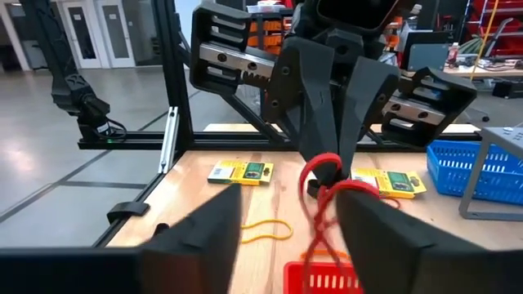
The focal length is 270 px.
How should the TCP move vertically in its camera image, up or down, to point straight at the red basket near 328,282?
down
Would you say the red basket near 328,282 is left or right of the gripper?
right
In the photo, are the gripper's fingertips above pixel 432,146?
no
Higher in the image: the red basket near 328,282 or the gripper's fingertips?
the gripper's fingertips
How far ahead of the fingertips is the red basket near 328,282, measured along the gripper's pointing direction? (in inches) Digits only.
3.8
